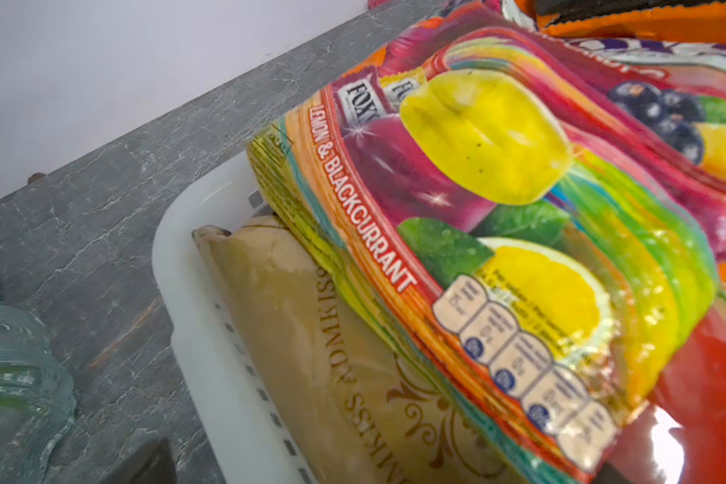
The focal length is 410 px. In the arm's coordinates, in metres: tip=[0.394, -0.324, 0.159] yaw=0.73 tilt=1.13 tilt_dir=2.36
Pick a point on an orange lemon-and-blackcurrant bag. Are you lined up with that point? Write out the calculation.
Orange lemon-and-blackcurrant bag: at (495, 222)
Spot straight below the gripper: (367, 477)
Error right in the picture ~ 0.035 m
Error up in the picture ~ 0.040 m
Picture right, in the arm's axes = (cos(yaw), sin(yaw)) = (cos(0.73), sin(0.73)) = (0.745, 0.667)
Picture up, in the arm's axes = (-sin(yaw), cos(yaw)) = (-0.667, 0.745)
Move = error right * picture right + error up * picture up = 0.035 * (0.745, 0.667) + 0.040 * (-0.667, 0.745) = (-0.001, 0.053) m
Target = tip + move = (0.394, -0.324) + (-0.001, 0.053) = (0.393, -0.271) m
Length of the move = sqrt((-0.001)**2 + 0.053**2) = 0.053 m
Lined up (within 0.02 m)? 0.053 >= 0.02, so no
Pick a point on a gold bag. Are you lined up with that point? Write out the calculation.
Gold bag: at (366, 405)
Spot straight below the gripper: (367, 477)
Error right in the picture ~ 0.001 m
Error up in the picture ~ 0.016 m
Picture right, in the arm's axes = (cos(yaw), sin(yaw)) = (cos(0.73), sin(0.73)) = (0.745, 0.667)
Picture up, in the arm's axes = (-sin(yaw), cos(yaw)) = (-0.667, 0.745)
Move = error right * picture right + error up * picture up = 0.001 * (0.745, 0.667) + 0.016 * (-0.667, 0.745) = (-0.010, 0.013) m
Target = tip + move = (0.394, -0.324) + (-0.010, 0.013) = (0.384, -0.311) m
Length of the move = sqrt((-0.010)**2 + 0.013**2) = 0.016 m
Lined up (within 0.02 m)? 0.016 < 0.02, so yes
